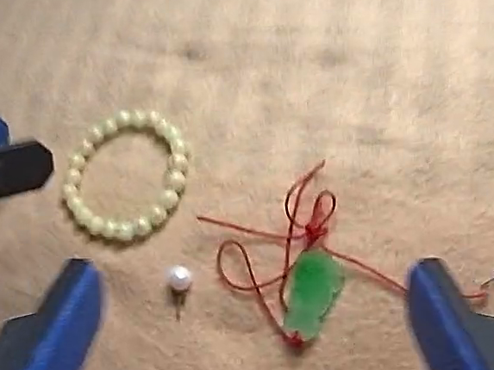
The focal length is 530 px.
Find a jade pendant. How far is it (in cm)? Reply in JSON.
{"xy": [315, 283], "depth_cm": 17.1}
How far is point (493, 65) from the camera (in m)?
0.188
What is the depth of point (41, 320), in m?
0.087
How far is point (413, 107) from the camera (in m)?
0.191
